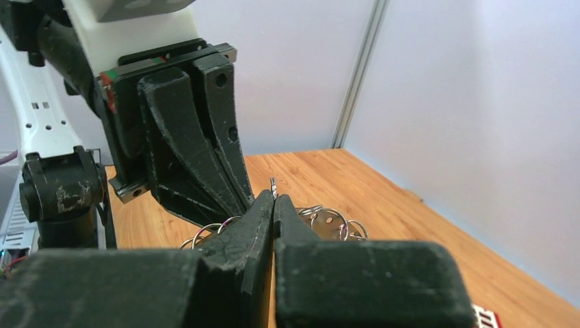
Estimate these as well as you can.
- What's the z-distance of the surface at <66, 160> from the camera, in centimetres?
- 36.2 centimeters.
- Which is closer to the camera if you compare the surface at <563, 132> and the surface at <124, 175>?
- The surface at <124, 175>.
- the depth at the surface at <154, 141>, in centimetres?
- 15.6 centimeters.
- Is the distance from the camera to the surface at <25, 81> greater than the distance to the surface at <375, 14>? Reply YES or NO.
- NO.
